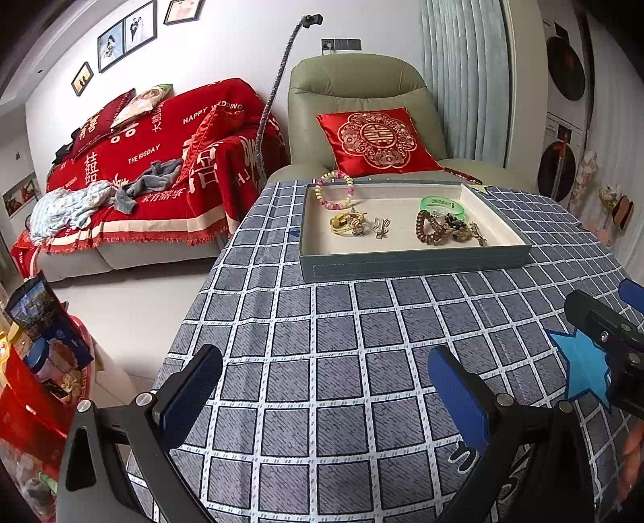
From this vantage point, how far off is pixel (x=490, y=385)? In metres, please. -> I'd estimate 0.153 metres.
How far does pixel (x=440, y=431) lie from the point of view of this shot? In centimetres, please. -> Pixel (x=440, y=431) sits about 13.5 centimetres away.
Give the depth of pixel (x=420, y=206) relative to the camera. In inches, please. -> Pixel (x=420, y=206) sits about 15.1 inches away.
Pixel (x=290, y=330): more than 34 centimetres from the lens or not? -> No.
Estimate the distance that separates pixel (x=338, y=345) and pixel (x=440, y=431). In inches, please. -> That's roughly 4.3 inches.
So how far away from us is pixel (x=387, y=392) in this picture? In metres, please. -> It's roughly 0.165 metres from the lens.
